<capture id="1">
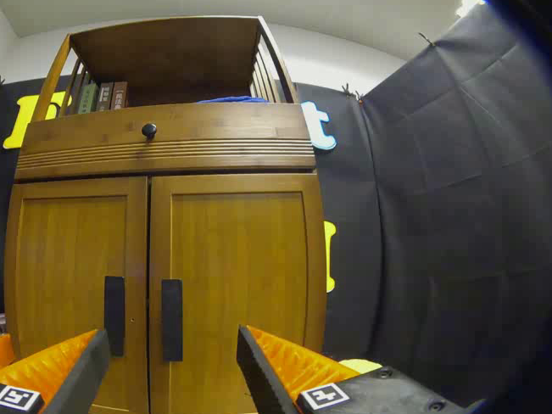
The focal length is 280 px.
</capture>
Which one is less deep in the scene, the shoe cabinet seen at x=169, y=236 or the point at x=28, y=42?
the shoe cabinet seen at x=169, y=236
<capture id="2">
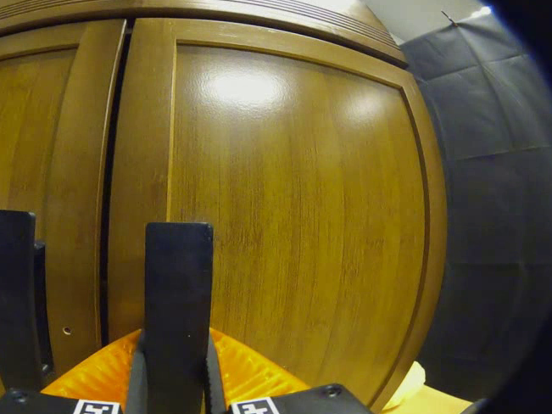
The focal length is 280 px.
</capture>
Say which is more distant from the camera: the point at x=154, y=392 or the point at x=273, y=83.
the point at x=273, y=83
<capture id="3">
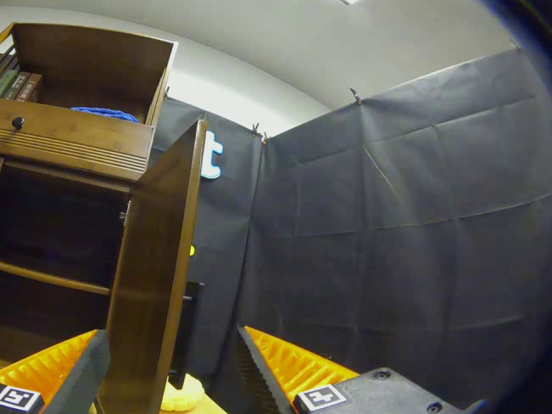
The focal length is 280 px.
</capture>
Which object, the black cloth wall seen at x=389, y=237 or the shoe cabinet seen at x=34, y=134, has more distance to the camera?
the black cloth wall
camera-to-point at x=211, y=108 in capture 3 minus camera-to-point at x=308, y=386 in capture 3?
137.4 cm
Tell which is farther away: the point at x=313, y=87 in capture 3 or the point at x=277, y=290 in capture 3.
the point at x=313, y=87 in capture 3
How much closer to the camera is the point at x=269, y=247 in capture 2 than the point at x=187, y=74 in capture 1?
64.5 cm
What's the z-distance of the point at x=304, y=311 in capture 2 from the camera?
16.6 cm
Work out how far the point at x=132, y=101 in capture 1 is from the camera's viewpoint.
79.3 cm
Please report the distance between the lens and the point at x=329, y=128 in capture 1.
125.3 cm
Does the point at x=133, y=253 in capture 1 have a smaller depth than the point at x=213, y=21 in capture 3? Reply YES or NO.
YES
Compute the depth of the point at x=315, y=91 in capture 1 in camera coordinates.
131.3 cm
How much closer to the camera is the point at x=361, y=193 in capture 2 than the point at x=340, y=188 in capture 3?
83.5 cm
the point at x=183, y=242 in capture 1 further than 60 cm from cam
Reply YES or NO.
NO
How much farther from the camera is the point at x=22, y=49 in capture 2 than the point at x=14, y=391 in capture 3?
7.0 cm
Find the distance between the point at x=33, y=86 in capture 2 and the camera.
11.2 cm
